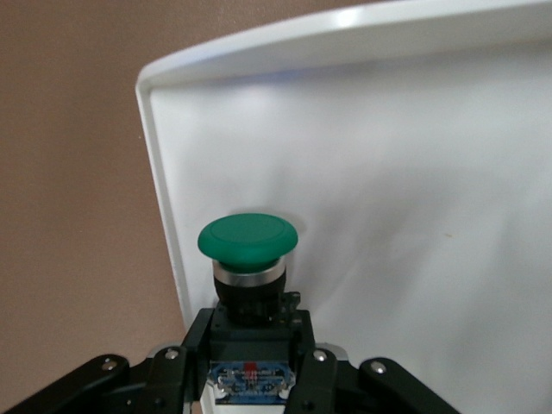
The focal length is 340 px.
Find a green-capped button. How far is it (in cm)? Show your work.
Location: (246, 241)
Opposite edges: (197, 242), (297, 242)
Span in the image = 297 - 197 = 100 px
Actual span: about 4.1 cm
Distance from the camera = focal length * actual span / span in the image = 340 * 4.1 / 100 = 13.9 cm
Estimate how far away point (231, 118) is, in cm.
16.9
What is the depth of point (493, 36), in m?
0.130
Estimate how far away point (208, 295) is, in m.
0.197
